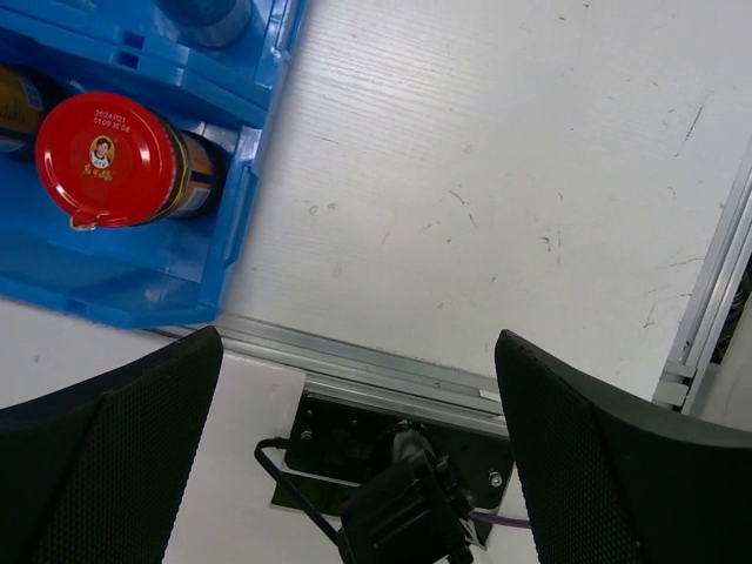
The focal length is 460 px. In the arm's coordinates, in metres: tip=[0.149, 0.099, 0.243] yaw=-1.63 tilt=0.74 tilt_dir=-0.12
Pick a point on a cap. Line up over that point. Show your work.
Cap: pixel (106, 155)
Spot straight below the gripper: (353, 267)
Gap right in the picture ≈ -0.121 m
Gap up in the picture ≈ 0.069 m
Picture right, in the arm's axes = (cos(yaw), sin(yaw)) = (cos(-1.63), sin(-1.63)) = (-0.059, -0.998)
Picture up, in the arm's axes = (-sin(yaw), cos(yaw)) = (0.998, -0.059)
Move = gap right * picture right + gap up * picture up = -0.121 * (-0.059, -0.998) + 0.069 * (0.998, -0.059) = (0.076, 0.117) m
New position = tip + move = (0.149, 0.099) + (0.076, 0.117) = (0.225, 0.216) m
Distance to move = sqrt(0.076^2 + 0.117^2) = 0.140 m
Already lined up (within 0.02 m)? 0.140 >= 0.02, so no
